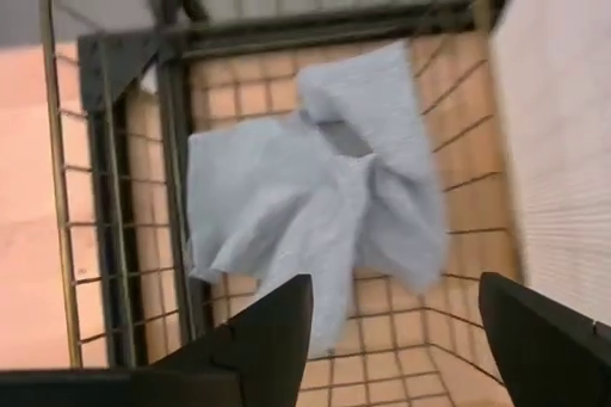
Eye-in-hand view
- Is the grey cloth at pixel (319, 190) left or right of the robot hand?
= left
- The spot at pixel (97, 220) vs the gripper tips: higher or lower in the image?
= higher
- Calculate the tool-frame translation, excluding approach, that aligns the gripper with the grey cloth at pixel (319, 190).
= left: 3.9 centimeters and down: 2.3 centimeters
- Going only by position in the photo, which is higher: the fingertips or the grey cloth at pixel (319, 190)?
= the grey cloth at pixel (319, 190)
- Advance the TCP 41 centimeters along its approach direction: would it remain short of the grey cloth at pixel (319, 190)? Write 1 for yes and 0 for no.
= 0
